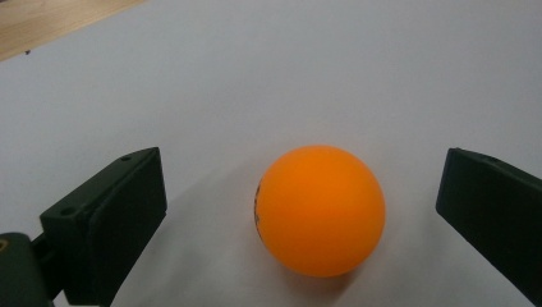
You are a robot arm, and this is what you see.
In this image, the depth of the small smooth orange plastic ball is roughly 74 millimetres.
The small smooth orange plastic ball measures 38 millimetres across.
